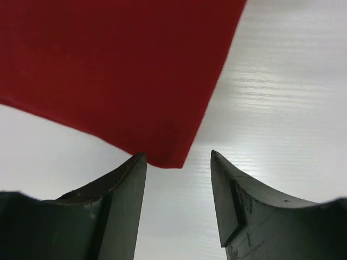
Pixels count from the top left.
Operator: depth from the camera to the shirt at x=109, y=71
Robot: 6.8in.
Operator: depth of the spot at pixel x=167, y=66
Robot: 6.5in.
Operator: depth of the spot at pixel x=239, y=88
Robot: 6.6in.
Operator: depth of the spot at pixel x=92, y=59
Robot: 6.8in.
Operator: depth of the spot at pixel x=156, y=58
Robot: 6.5in.
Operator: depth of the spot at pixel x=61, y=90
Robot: 7.2in.
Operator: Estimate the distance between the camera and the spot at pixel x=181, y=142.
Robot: 7.2in.
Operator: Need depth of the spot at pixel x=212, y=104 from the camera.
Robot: 6.8in.
